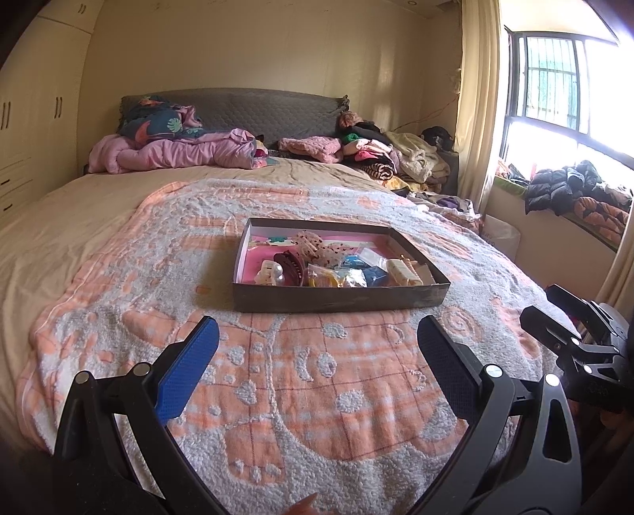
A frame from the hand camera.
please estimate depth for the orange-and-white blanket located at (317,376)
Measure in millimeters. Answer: 211mm
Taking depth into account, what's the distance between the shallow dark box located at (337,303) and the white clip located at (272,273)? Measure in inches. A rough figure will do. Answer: 3in
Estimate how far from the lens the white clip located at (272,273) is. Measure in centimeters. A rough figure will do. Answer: 29cm
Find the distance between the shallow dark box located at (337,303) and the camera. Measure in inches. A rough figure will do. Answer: 11in
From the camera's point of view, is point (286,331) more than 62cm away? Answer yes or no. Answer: no
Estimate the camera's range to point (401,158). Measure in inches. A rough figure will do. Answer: 68in
